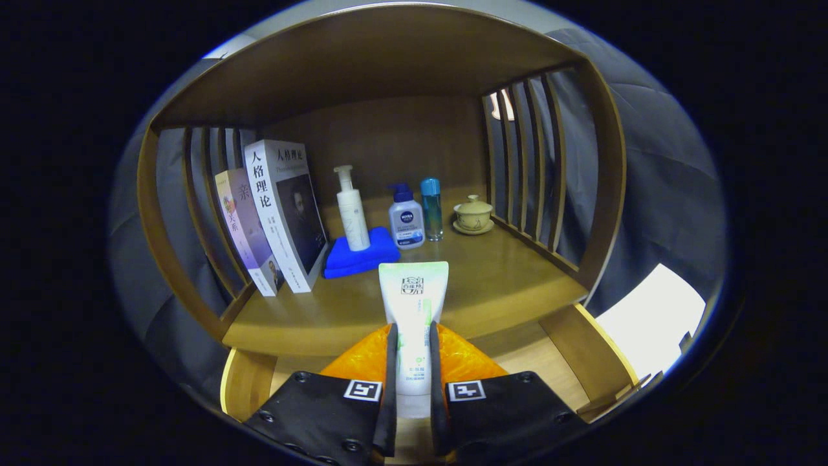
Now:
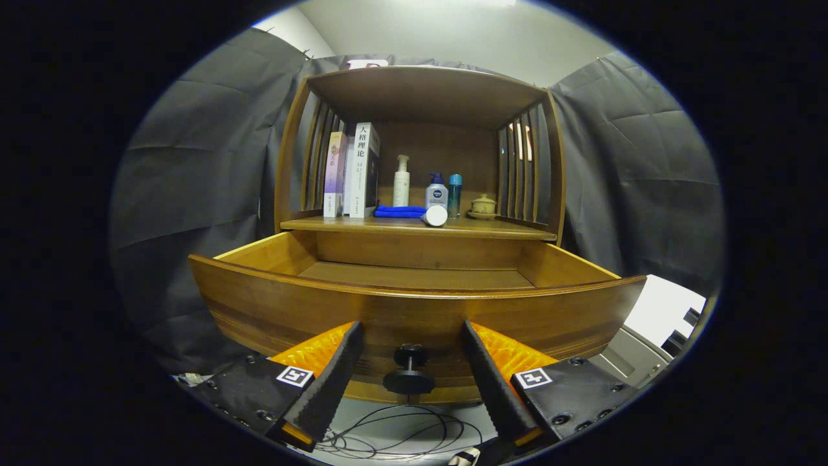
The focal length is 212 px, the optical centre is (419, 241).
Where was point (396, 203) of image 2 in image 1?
[351, 241]
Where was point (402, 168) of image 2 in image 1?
[346, 186]
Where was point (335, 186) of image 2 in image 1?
[254, 258]
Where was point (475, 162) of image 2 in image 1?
[453, 145]
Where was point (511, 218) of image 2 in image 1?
[515, 229]
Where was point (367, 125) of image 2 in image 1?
[260, 147]
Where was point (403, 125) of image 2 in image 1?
[333, 108]
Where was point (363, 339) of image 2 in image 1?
out of view
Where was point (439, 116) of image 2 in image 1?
[386, 86]
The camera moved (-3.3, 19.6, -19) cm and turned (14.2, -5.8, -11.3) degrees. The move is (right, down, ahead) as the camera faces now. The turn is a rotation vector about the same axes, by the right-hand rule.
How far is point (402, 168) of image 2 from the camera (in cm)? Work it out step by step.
Match in image 1: (346, 186)
Lens distortion: too large to triangulate
Depth ≈ 57.2 cm
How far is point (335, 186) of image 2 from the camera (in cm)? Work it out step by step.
Match in image 1: (254, 258)
Lens distortion: too large to triangulate
Depth ≈ 45.4 cm
